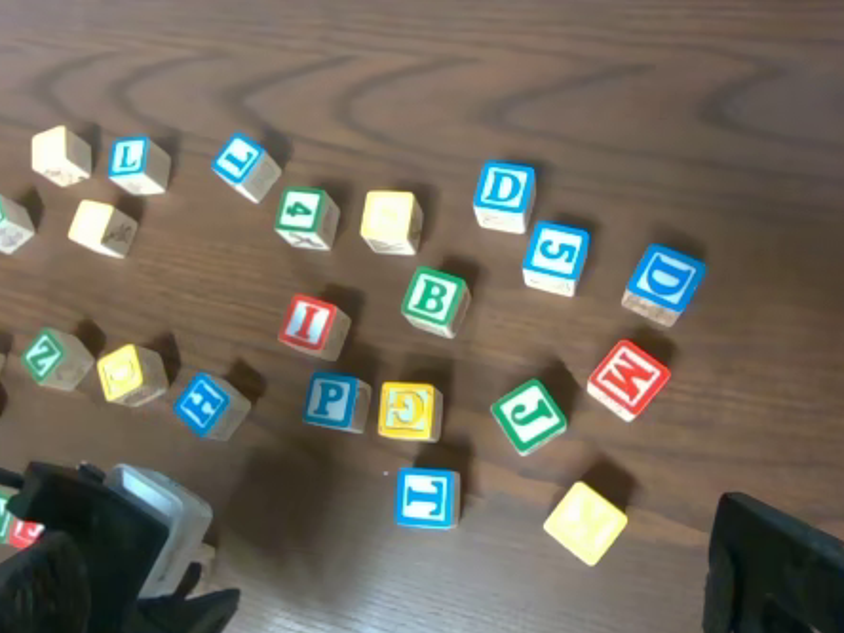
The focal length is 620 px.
Of the yellow block at <122, 379> and the yellow cube at <586, 521>, which one is farther from the camera?
the yellow block
width check, the green block at <527, 415> vs 4 centimetres: is it wider
no
Tell me the width of the yellow cube at <586, 521> in the real world. I need it in cm. Don't use digits.
three centimetres
